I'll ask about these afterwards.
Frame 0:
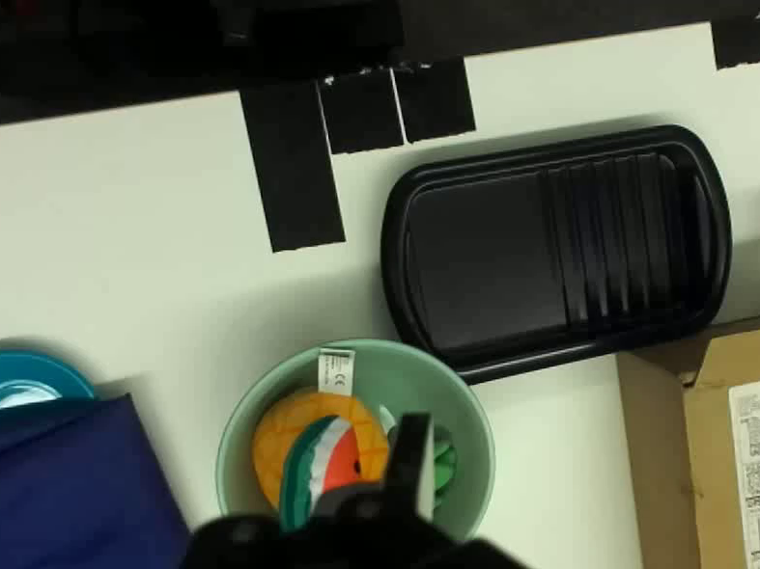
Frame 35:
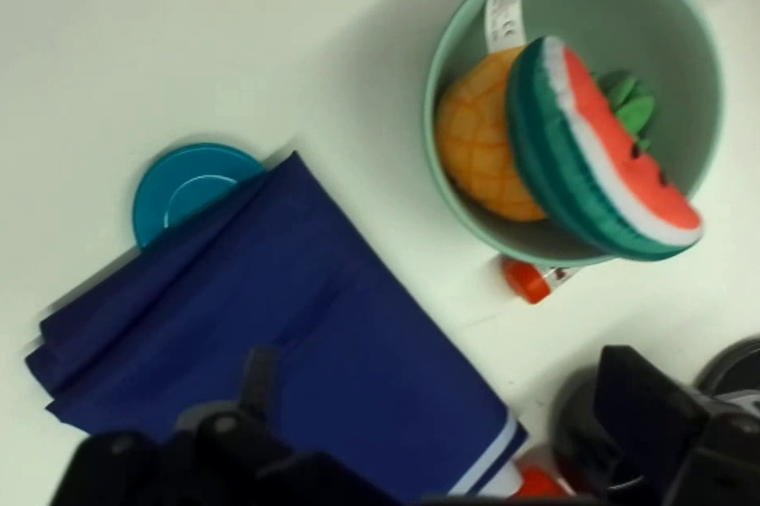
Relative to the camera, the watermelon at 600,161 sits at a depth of 0.28 m.
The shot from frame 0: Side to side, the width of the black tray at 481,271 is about 0.15 m.
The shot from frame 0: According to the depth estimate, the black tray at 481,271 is 0.51 m from the camera.
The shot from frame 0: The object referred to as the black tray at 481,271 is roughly 0.26 m long.
